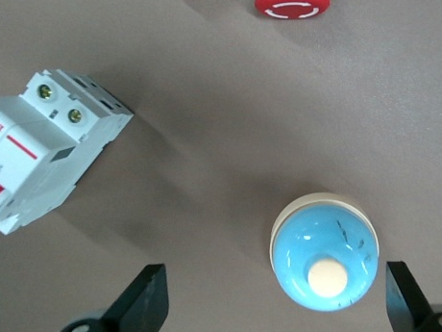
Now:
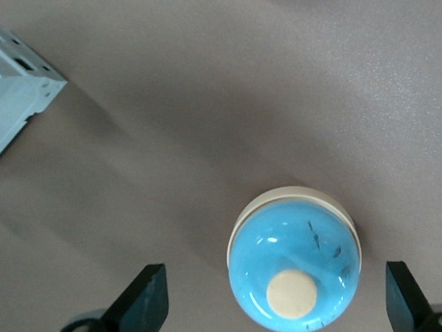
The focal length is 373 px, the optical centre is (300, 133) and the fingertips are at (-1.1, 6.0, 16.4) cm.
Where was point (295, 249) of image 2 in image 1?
[327, 243]
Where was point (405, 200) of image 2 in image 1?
[411, 200]
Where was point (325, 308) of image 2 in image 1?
[353, 288]
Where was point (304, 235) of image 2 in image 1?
[333, 231]
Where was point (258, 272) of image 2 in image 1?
[299, 262]
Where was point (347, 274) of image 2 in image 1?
[369, 262]
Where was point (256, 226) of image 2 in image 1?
[293, 226]
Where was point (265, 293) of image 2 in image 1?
[307, 278]
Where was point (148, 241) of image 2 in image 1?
[201, 240]
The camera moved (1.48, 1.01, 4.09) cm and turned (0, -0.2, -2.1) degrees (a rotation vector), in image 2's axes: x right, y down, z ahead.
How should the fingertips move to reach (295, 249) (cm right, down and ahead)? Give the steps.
Match in image 1: (327, 243)
Lens distortion: small
Without the rotation = (327, 243) rotated by (0, 0.2, 2.1) degrees = (324, 244)
Shift in x = 324 - 295 = 29 px
Pixels from centre = 324 - 300 = 24 px
Depth = (focal length * move right - pixels from centre * move ahead) / shift = (373 * 1.48 - 24 * 4.09) / 29 = (552.04 - 98.16) / 29 = 453.88 / 29 = 15.7 cm
Right of the camera = (x - centre x) * depth / focal length = (295 - 300) * 15.7 / 373 = -0.2 cm
Down from the camera = (y - centre y) * depth / focal length = (249 - 133) * 15.7 / 373 = 4.9 cm
Offset = (right, down, depth) - fingertips = (-0.2, 4.9, 15.7) - (-1.1, 6.0, 16.4) = (0.9, -1.1, -0.7) cm
Would closing now pinch that exact spot? maybe
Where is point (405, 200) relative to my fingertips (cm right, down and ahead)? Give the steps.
Match in image 1: (411, 200)
Lens distortion: small
Without the rotation = (411, 200) rotated by (0, 0.2, 2.1) degrees = (410, 204)
Shift in x = 410 - 405 = 5 px, too small to triangulate
Estimated depth ≈ 18.3 cm
Right of the camera = (x - centre x) * depth / focal length = (405 - 300) * 18.3 / 373 = 5.2 cm
Down from the camera = (y - centre y) * depth / focal length = (200 - 133) * 18.3 / 373 = 3.3 cm
Offset = (right, down, depth) - fingertips = (5.2, 3.3, 18.3) - (-1.1, 6.0, 16.4) = (6.3, -2.7, 1.9) cm
Would closing now pinch that exact spot? no
